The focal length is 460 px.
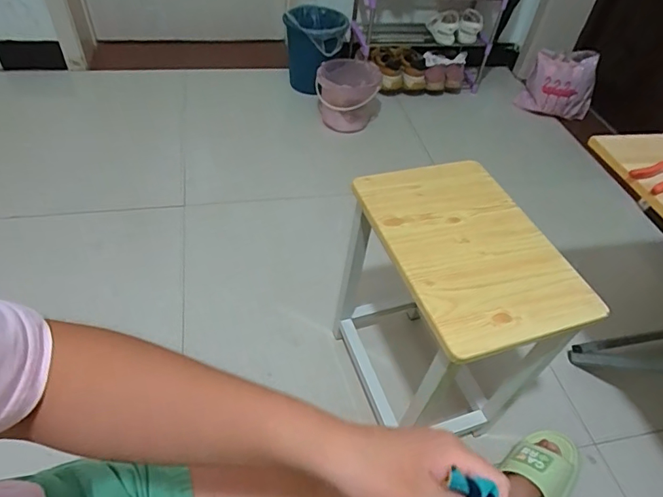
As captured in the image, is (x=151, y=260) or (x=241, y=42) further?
(x=241, y=42)

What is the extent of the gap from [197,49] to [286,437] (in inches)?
85.18

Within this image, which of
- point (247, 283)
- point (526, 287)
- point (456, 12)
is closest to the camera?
point (526, 287)

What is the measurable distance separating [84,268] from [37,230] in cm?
15.9

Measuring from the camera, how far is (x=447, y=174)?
761 mm

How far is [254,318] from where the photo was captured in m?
1.204

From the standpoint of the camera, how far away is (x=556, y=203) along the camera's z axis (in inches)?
68.68

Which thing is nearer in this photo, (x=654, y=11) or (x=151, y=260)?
(x=151, y=260)

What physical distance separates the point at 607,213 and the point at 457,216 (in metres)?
1.239

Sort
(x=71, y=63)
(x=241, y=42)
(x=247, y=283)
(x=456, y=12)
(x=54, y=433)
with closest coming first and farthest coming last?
(x=54, y=433)
(x=247, y=283)
(x=456, y=12)
(x=71, y=63)
(x=241, y=42)

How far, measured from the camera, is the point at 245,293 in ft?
4.049

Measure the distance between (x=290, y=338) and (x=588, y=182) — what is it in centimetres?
128.3

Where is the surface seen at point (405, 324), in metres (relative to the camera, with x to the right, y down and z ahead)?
(0.174, 0.178, 1.079)

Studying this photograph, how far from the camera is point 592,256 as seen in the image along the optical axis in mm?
1379

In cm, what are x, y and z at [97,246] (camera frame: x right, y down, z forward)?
(-64.6, -0.6, 126.1)

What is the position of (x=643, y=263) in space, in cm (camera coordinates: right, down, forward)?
(87.1, 4.3, 128.0)

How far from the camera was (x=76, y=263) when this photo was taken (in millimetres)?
1248

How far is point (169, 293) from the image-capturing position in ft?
4.264

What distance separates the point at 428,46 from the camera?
169.4 cm

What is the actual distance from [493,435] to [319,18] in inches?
55.97

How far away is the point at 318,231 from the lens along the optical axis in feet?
4.182

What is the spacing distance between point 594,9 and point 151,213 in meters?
1.870

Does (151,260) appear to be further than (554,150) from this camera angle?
No
